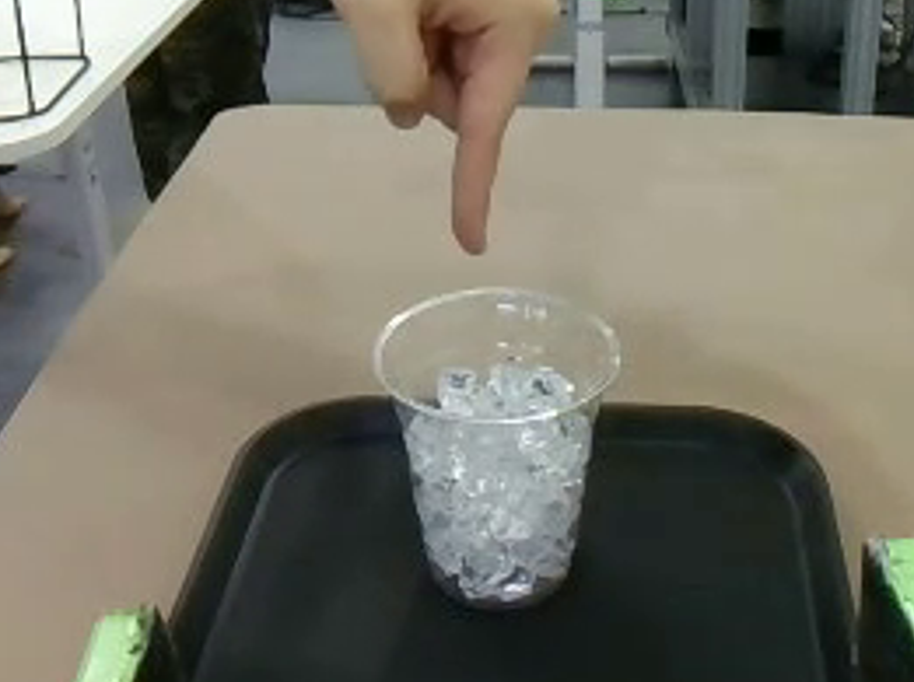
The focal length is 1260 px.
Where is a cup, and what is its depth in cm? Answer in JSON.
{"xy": [492, 375], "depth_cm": 49.7}
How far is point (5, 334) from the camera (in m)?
2.23
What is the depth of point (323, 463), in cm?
57.7
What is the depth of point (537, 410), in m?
0.49
